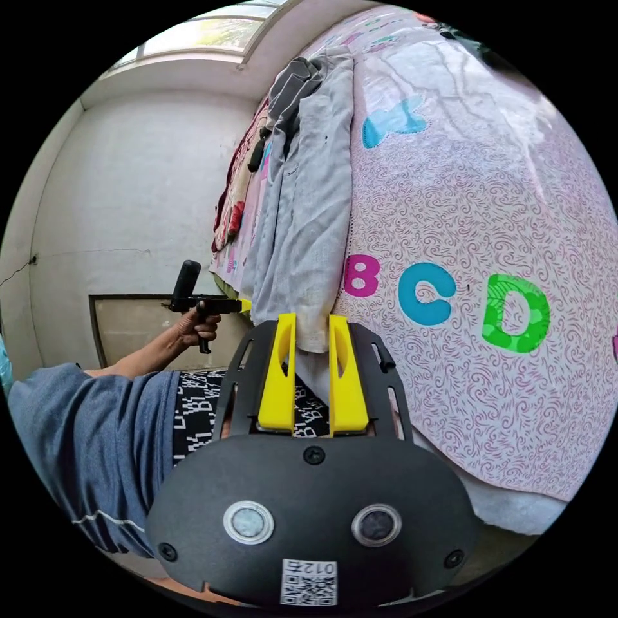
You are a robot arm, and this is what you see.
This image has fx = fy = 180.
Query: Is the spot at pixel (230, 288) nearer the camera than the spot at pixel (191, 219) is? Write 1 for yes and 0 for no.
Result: 1
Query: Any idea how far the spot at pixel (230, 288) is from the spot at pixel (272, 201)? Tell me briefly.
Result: About 0.594 metres, straight-line.
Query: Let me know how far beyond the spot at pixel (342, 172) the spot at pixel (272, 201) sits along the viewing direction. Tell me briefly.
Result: 0.141 metres, approximately.
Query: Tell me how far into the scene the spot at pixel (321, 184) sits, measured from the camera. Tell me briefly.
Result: Close to 0.193 metres.
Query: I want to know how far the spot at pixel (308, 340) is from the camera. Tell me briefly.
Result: I'd say 0.172 metres.
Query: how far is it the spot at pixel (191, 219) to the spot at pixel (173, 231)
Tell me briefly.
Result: About 0.230 metres, straight-line.
